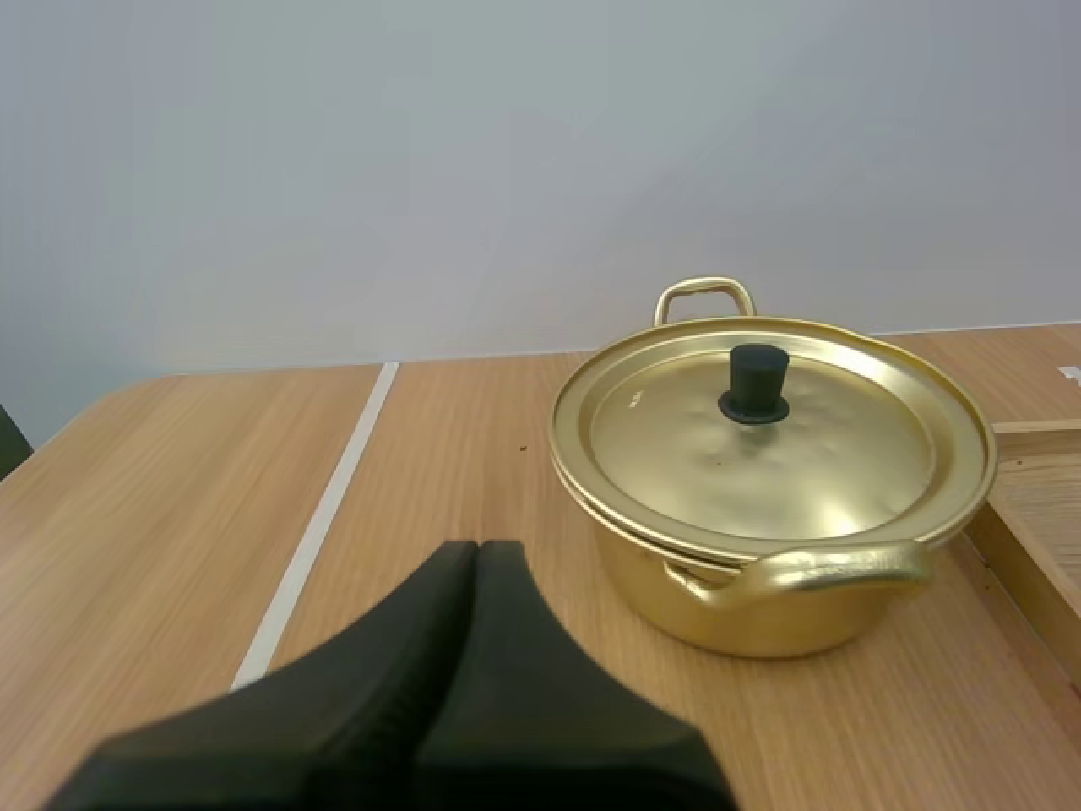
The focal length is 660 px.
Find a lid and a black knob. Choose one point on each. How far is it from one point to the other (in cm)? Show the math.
Lid: at (826, 458), depth ≈ 23.8 cm
Black knob: at (755, 382), depth ≈ 25.0 cm
Gap in the image plane ≈ 3.6 cm
Depth gap = 25.0 − 23.8 = 1.2 cm
Total distance = √(gap in the image plane² + depth gap²) = √(3.6² + 1.2²) = 3.8 cm
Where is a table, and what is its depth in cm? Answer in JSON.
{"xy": [168, 492], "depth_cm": 37.5}
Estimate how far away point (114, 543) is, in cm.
34.3
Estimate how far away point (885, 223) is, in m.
0.422
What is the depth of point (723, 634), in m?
0.240
